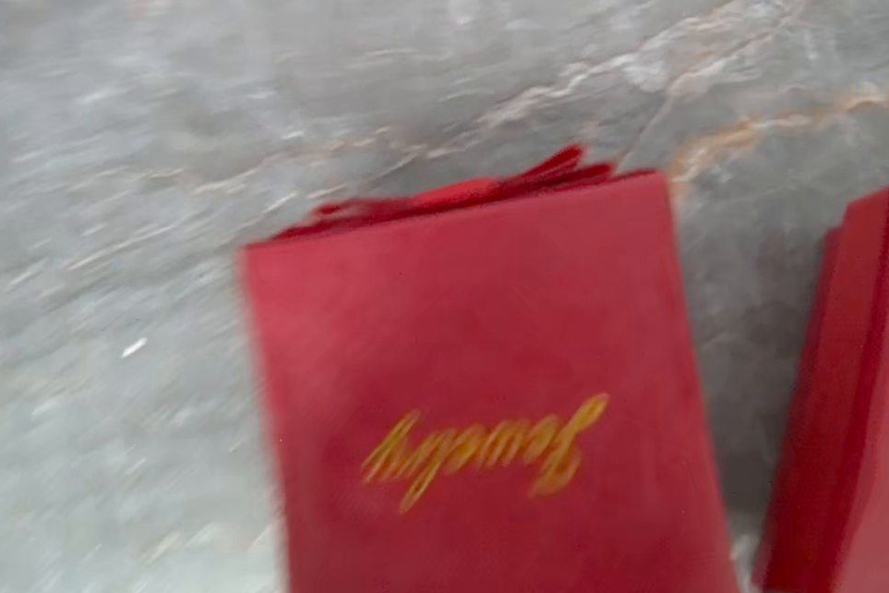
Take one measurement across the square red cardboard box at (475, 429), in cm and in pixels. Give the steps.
True span ~ 7.9 cm
Edges: (277, 456), (701, 399)
Span in pixels = sqrt((701 - 277)**2 + (456 - 399)**2) = 428 px
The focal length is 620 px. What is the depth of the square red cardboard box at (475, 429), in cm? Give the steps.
Depth = focal length * true span / span in pixels = 620 * 7.9 / 428 = 11.4 cm
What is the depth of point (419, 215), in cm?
12.0
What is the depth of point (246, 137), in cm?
16.2
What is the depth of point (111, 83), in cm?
16.6
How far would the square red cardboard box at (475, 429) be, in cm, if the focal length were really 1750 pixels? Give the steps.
Depth = focal length * true span / span in pixels = 1750 * 7.9 / 428 = 32.3 cm
